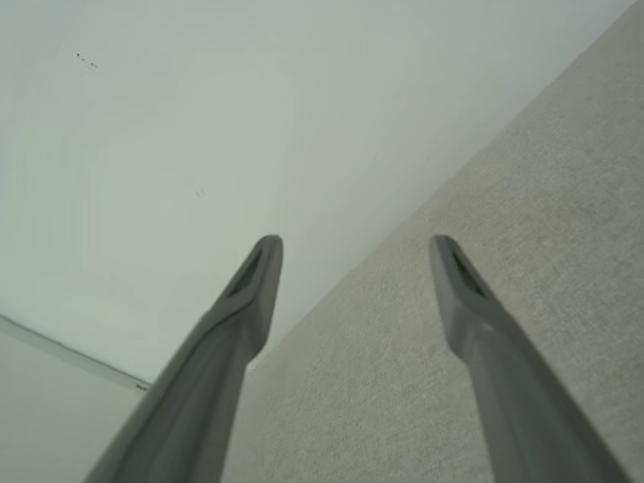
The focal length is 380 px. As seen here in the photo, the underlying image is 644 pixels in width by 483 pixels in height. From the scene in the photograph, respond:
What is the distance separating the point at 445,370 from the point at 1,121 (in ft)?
2.792

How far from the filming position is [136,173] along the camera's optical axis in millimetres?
717

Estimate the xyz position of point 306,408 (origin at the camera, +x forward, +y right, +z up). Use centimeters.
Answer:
(39.9, -1.6, -17.5)

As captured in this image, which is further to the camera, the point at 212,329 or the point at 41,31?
the point at 41,31

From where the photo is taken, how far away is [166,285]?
876 millimetres

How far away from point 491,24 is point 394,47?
0.142 metres

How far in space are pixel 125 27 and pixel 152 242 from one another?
1.351 ft

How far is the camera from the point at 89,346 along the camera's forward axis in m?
1.039

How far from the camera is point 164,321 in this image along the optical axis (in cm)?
94.8

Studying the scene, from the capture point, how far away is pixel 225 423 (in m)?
0.073

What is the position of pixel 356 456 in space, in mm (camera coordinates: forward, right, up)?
(291, 27, -167)

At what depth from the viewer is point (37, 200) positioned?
781mm

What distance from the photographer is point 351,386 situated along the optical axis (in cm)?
34.8

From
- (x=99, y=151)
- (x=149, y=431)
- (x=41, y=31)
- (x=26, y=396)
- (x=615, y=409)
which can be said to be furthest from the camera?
(x=26, y=396)

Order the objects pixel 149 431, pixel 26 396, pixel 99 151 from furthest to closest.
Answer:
pixel 26 396
pixel 99 151
pixel 149 431

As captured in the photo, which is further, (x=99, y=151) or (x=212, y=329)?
(x=99, y=151)

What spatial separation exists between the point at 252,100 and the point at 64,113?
0.342 metres

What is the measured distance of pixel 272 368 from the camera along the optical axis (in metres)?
0.574

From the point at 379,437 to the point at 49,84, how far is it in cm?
74.0

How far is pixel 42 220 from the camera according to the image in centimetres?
81.0

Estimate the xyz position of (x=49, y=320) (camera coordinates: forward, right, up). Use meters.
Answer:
(0.993, -0.700, -0.202)

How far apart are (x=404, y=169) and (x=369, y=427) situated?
1.485 feet
